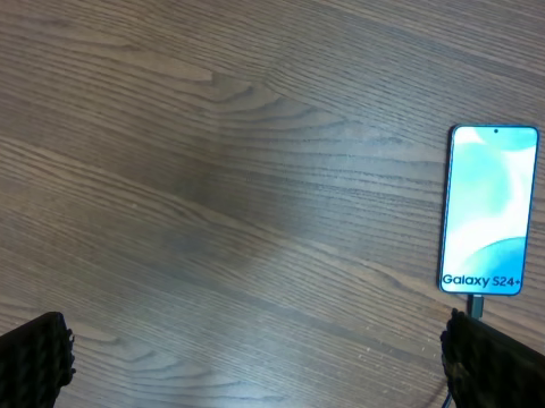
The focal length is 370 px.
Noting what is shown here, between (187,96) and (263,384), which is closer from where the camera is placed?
(187,96)

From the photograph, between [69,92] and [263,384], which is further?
[263,384]

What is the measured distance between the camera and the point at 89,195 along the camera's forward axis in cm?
35.4

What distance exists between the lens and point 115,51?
0.339 m

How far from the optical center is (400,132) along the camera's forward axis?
0.350 meters

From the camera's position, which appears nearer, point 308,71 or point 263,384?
point 308,71

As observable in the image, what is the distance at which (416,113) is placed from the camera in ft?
1.144

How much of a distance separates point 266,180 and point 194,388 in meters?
0.229

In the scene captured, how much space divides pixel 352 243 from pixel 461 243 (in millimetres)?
99

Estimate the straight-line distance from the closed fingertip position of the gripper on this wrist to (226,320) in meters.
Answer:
0.289

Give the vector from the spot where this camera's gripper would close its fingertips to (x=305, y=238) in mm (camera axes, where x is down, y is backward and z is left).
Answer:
(0, -266, -39)

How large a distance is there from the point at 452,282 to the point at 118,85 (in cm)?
36.8

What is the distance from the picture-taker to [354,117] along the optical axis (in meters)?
0.348

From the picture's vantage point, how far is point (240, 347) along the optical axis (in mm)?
373

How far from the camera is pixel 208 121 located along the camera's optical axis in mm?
347

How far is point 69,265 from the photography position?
1.188 feet

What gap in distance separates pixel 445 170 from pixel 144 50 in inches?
11.96

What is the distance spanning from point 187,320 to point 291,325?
10.4 cm

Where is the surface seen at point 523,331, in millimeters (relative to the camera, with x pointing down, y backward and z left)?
(124, -372, -244)

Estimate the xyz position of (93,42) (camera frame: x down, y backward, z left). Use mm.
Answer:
(-154, -338, 170)

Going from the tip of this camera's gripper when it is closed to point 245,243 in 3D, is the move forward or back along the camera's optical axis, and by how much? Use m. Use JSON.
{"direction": "forward", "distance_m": 0.266}

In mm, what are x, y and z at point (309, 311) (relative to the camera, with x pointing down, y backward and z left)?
(106, -369, -36)

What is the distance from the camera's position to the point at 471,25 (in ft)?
1.118

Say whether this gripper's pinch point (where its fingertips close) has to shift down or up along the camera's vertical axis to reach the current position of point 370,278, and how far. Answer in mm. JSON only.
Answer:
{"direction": "down", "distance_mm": 38}

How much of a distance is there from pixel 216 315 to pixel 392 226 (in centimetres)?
19.4
